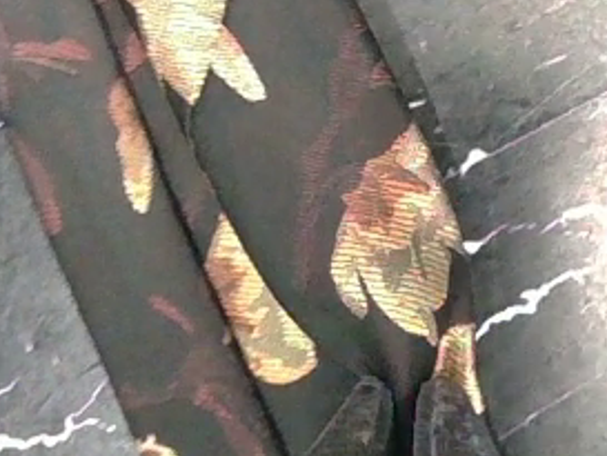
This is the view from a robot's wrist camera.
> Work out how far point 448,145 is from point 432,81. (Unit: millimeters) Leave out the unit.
10
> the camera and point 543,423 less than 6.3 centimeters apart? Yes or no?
no
